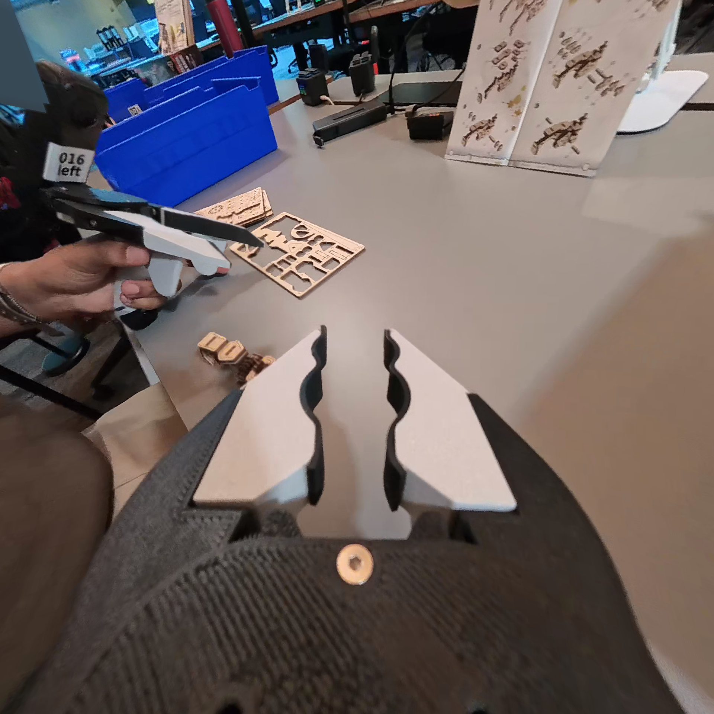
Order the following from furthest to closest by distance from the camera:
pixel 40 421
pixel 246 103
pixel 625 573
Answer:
1. pixel 246 103
2. pixel 40 421
3. pixel 625 573

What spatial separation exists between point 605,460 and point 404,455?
14.2cm

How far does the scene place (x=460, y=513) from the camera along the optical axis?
62mm

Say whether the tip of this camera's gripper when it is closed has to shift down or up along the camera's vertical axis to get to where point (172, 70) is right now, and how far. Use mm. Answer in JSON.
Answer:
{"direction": "up", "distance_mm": 806}

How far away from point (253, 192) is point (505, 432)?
49.3 cm

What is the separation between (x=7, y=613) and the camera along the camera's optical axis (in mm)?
170

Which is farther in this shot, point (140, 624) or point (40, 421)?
point (40, 421)

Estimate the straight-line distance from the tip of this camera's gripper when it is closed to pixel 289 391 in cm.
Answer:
6.8

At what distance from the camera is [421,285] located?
0.261 metres

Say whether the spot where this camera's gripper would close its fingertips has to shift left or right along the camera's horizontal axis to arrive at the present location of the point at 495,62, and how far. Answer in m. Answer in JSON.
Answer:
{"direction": "right", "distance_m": 0.149}

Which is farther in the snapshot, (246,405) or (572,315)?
(572,315)

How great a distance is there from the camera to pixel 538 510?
6.2cm

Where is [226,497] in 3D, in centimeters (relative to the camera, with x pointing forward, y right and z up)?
(6.4, -2.8, -3.0)

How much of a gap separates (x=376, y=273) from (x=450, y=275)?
0.068 metres

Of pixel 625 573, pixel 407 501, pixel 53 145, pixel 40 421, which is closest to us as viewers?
pixel 407 501

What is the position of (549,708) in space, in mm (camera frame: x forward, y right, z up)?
(37, 24, -43)

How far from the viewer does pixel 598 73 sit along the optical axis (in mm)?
268

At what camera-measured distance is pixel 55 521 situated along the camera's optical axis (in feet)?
0.696

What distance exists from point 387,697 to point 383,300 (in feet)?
0.795

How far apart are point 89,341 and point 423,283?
6.785 feet

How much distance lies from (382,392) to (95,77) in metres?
6.120

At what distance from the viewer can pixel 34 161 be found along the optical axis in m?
0.235

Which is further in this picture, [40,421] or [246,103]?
[246,103]

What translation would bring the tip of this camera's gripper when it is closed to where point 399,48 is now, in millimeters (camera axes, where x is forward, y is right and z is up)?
(1754, 271, 1947)

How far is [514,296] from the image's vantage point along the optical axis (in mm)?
229

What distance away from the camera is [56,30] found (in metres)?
3.808

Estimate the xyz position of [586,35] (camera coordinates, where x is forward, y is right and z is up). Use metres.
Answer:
(0.266, 0.204, 0.286)
